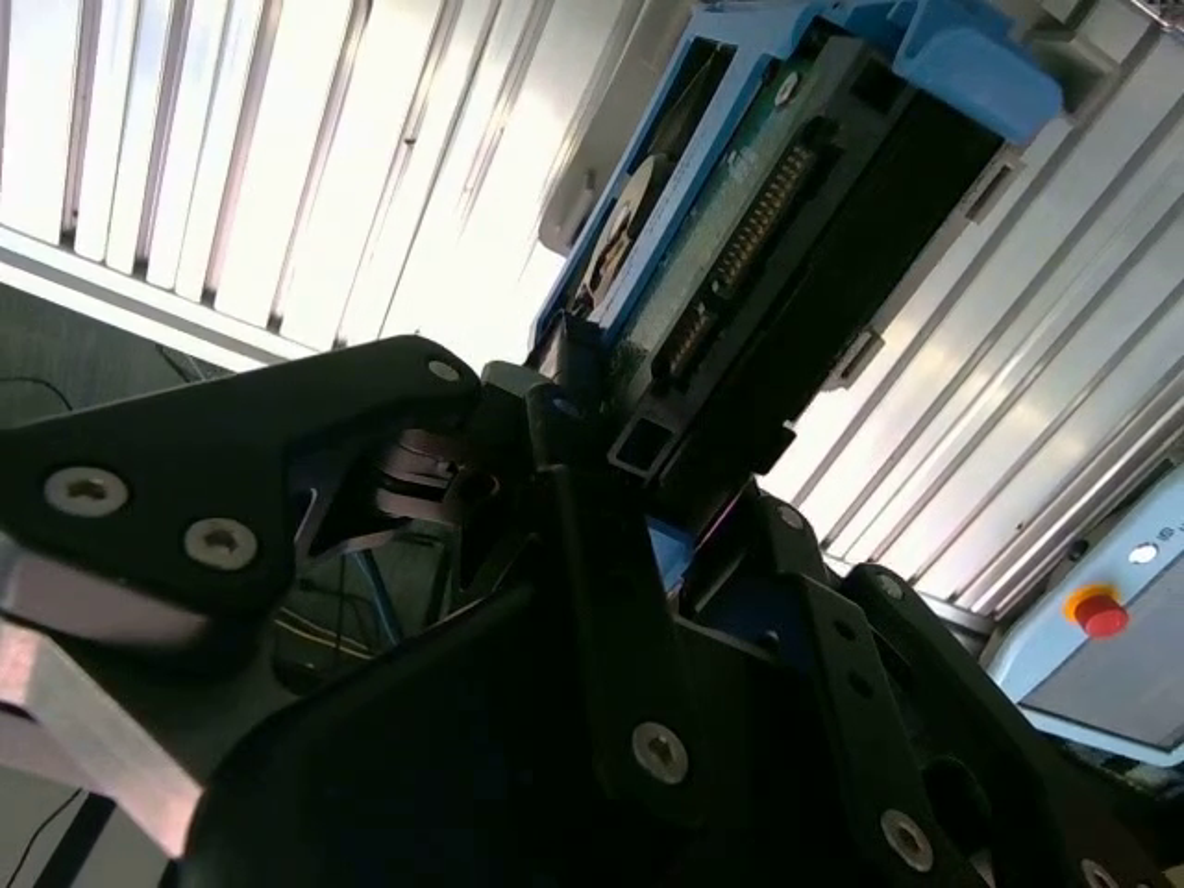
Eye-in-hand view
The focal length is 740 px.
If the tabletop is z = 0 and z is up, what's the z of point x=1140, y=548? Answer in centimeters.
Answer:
Approximately 4.0 centimeters.
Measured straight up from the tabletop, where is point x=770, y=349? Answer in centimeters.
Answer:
Approximately 31.9 centimeters.
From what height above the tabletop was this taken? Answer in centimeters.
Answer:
Approximately 41.5 centimeters.
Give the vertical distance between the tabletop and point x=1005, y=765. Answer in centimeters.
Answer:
Approximately 35.8 centimeters.
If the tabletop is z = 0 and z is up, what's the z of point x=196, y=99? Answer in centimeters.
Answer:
Approximately 0.0 centimeters.
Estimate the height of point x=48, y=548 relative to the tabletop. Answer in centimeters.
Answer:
Approximately 36.8 centimeters.
